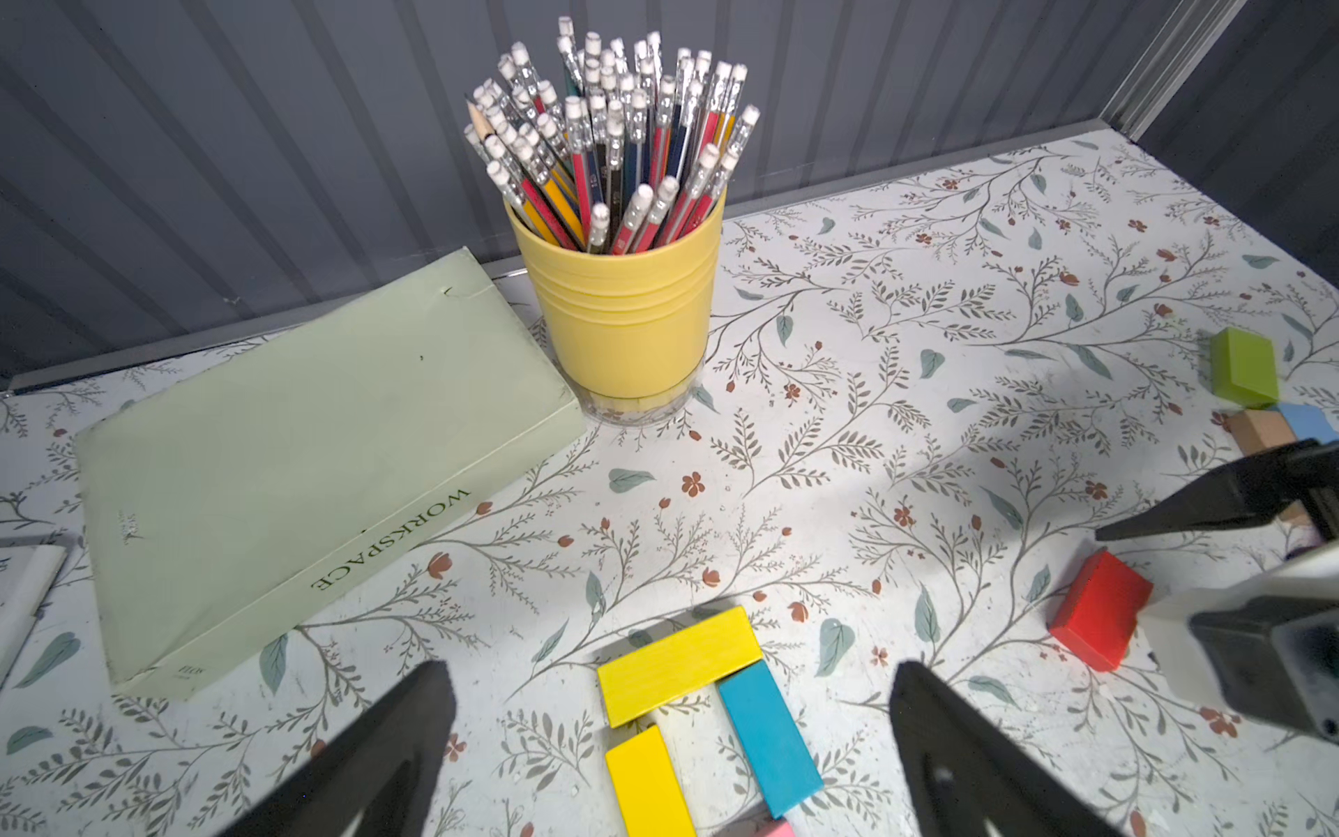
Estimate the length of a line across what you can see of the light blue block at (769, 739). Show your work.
Real size ≈ 3.0 cm
Opposite edges: (744, 751), (797, 726)
Apparent size = sqrt((797 - 744)^2 + (751 - 726)^2) = 59 px
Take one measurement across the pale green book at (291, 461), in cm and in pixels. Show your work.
Real size ≈ 17.8 cm
Opposite edges: (227, 361), (367, 578)
Apparent size = sqrt((367 - 227)^2 + (578 - 361)^2) = 258 px
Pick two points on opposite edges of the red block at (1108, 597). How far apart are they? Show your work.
Real size ≈ 6.3 cm
Opposite edges: (1078, 657), (1126, 565)
Apparent size = sqrt((1126 - 1078)^2 + (657 - 565)^2) = 104 px
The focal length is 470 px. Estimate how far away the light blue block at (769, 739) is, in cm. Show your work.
Distance = focal length * real size / apparent size = 470 * 3.0 / 59 = 23.9 cm
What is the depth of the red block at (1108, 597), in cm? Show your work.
Distance = focal length * real size / apparent size = 470 * 6.3 / 104 = 28.5 cm
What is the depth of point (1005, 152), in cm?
51.9
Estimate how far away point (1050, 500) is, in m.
0.32
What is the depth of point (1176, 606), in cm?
17.0
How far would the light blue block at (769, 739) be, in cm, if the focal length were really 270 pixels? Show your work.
Distance = focal length * real size / apparent size = 270 * 3.0 / 59 = 13.7 cm
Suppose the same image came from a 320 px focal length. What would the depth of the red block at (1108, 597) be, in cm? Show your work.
Distance = focal length * real size / apparent size = 320 * 6.3 / 104 = 19.4 cm
